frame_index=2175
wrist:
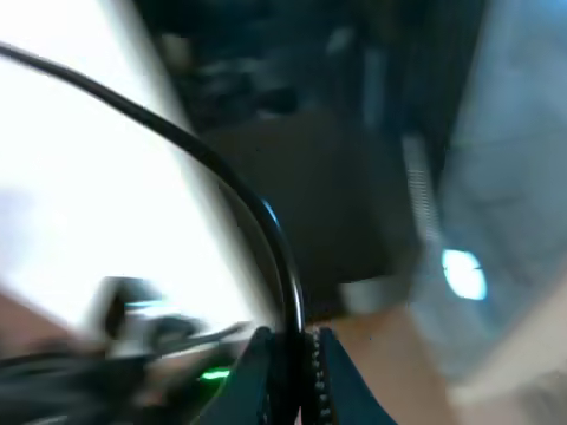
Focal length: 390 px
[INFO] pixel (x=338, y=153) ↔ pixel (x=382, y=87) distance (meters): 0.137
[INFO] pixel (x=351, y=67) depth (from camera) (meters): 0.536
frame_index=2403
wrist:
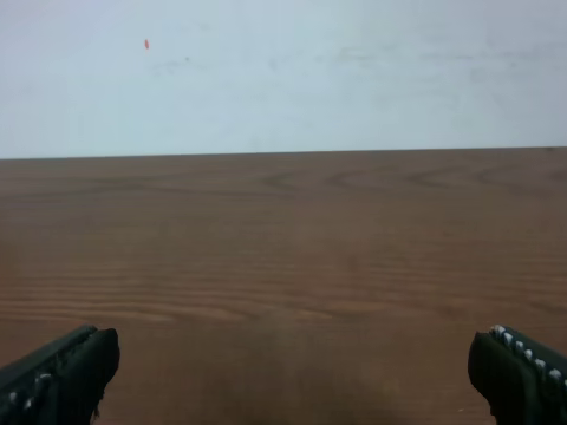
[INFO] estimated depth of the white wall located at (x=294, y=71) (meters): 0.551
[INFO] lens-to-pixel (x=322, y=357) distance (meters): 0.285
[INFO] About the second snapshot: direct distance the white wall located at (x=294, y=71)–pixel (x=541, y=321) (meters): 0.430
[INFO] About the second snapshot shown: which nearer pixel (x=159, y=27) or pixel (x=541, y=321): pixel (x=541, y=321)
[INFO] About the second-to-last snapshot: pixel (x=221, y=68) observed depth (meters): 0.502
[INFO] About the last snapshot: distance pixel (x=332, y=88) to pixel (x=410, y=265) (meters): 0.309
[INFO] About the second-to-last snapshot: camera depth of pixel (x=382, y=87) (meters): 0.570
